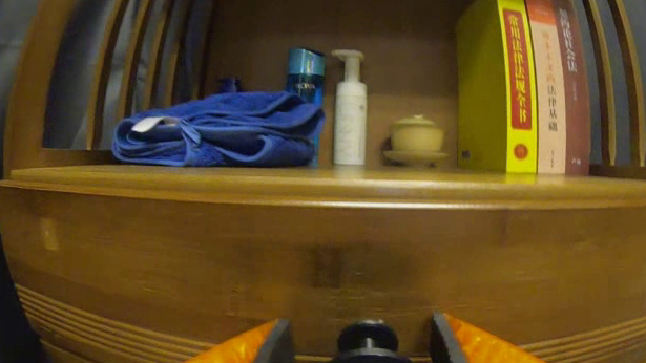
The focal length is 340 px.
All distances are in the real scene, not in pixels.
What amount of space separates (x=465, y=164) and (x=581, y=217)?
0.386 metres

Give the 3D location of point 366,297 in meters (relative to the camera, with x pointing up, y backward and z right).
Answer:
(-0.062, -0.149, 0.019)

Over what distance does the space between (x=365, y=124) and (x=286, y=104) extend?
215 millimetres

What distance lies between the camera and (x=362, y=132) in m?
0.549

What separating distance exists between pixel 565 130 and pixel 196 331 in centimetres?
45.7

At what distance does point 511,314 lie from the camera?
14.2cm

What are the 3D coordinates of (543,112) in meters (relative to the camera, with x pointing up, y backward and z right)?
(0.101, -0.352, 0.274)

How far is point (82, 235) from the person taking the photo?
164 millimetres

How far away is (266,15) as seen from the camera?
22.62 inches

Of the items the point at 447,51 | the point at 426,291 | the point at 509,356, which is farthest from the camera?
the point at 447,51

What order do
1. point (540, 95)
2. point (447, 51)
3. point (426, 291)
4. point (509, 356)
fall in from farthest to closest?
point (447, 51)
point (540, 95)
point (426, 291)
point (509, 356)

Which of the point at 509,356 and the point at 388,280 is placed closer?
the point at 509,356

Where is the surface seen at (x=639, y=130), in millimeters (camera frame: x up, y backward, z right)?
(65, -241, 339)

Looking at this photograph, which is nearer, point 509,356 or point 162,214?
point 509,356

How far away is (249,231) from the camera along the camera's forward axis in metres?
0.153

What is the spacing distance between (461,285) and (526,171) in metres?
0.295

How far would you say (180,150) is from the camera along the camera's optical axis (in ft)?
0.992

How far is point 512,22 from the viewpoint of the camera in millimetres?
344

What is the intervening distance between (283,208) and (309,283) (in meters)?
0.042

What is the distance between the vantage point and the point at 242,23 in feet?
1.906

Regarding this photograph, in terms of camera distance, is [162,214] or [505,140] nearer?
[162,214]

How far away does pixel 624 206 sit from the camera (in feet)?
0.435

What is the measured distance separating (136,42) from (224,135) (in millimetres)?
261
